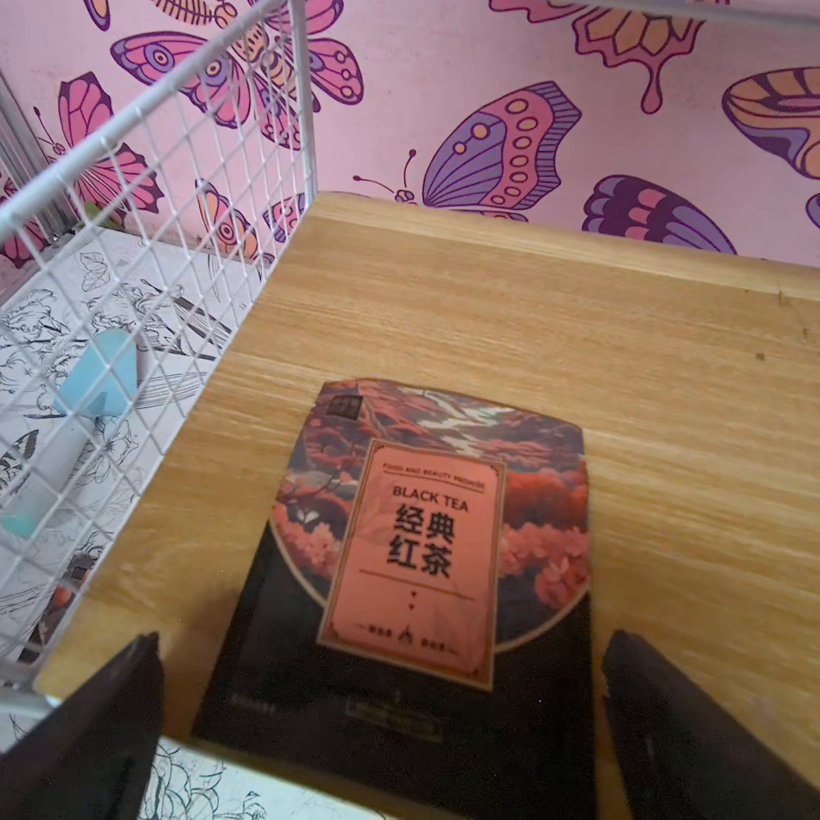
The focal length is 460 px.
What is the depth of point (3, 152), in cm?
53.2
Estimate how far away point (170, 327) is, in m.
0.487
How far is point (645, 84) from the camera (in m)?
0.341
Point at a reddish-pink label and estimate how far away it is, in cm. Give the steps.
Location: (411, 602)
Edges: (403, 666), (459, 457)
Apparent size = √((459 − 403)² + (666 − 457)²) = 216 px
True size ≈ 5.0 cm
Distance = focal length × true size / apparent size = 460 × 5.0 / 216 = 10.6 cm
